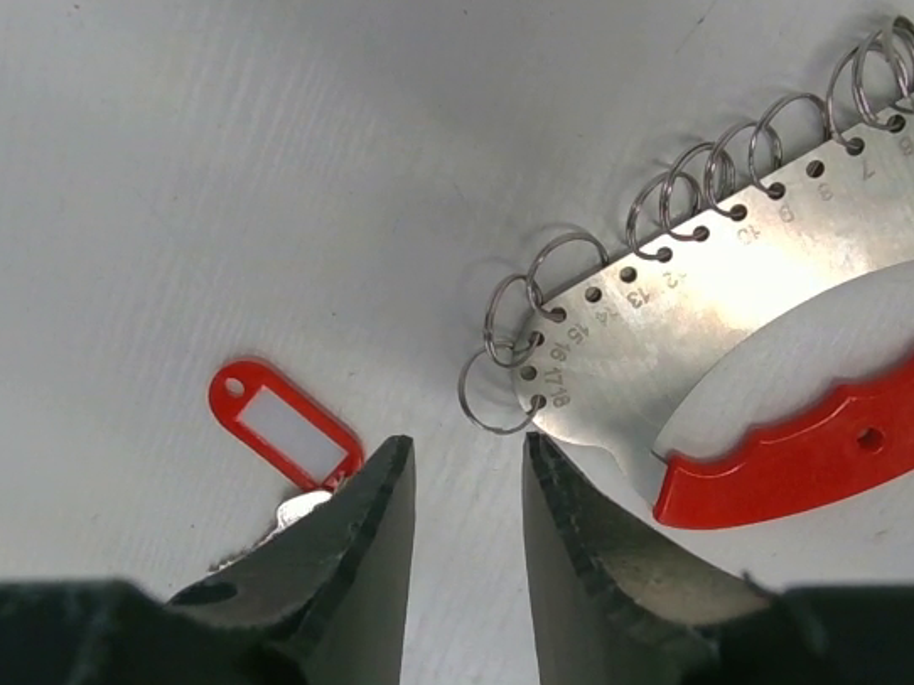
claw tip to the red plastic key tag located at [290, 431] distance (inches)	2.9
